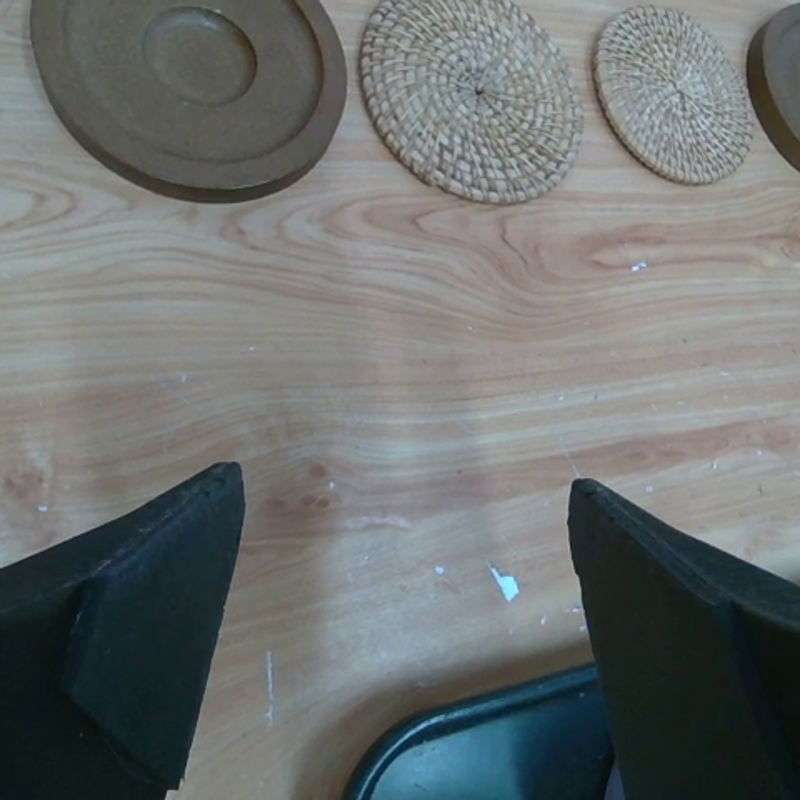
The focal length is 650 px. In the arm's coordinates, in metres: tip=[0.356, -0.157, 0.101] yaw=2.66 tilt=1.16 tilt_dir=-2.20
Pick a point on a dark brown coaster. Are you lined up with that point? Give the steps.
Dark brown coaster: at (214, 99)
Where the gripper would land if it went straight down: (321, 518)
Gap right in the picture ≈ -0.053 m
Gap up in the picture ≈ 0.148 m
Picture right, in the arm's axes = (cos(yaw), sin(yaw)) = (cos(2.66), sin(2.66)) = (-0.886, 0.463)
Picture up, in the arm's axes = (-sin(yaw), cos(yaw)) = (-0.463, -0.886)
Move = gap right × picture right + gap up × picture up = -0.053 × (-0.886, 0.463) + 0.148 × (-0.463, -0.886) = (-0.022, -0.156) m
Target = tip + move = (0.356, -0.157) + (-0.022, -0.156) = (0.334, -0.313) m
Distance to move = √((-0.022)² + (-0.156)²) = 0.158 m
Lined up (within 0.02 m)? 0.158 ≥ 0.02, so no
